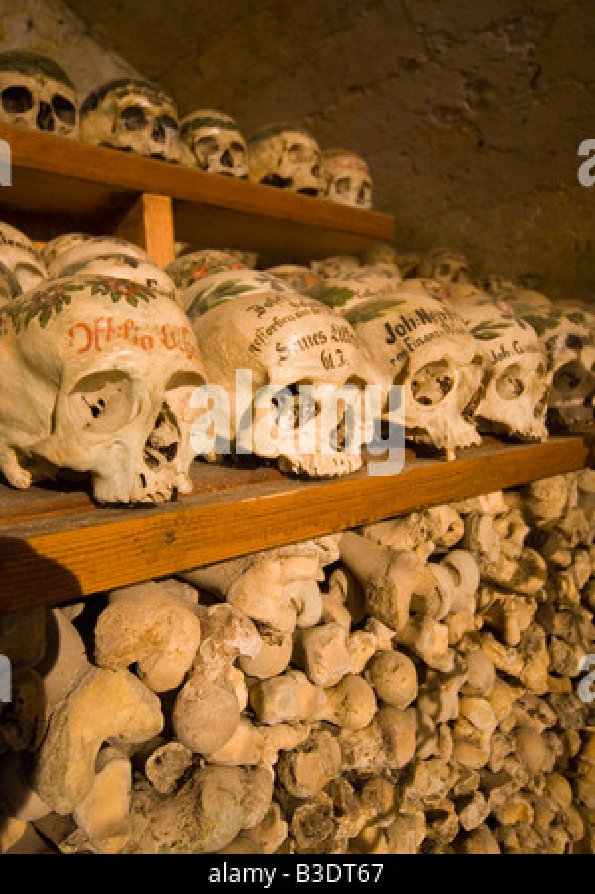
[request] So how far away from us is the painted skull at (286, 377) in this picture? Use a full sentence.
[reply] The photo places the painted skull at (286, 377) at a depth of 22.0 inches.
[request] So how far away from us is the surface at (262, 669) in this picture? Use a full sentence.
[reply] The photo places the surface at (262, 669) at a depth of 21.8 inches.
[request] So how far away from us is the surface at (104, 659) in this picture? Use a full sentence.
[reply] The photo places the surface at (104, 659) at a depth of 18.9 inches.
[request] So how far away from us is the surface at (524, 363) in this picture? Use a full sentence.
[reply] The photo places the surface at (524, 363) at a depth of 29.1 inches.
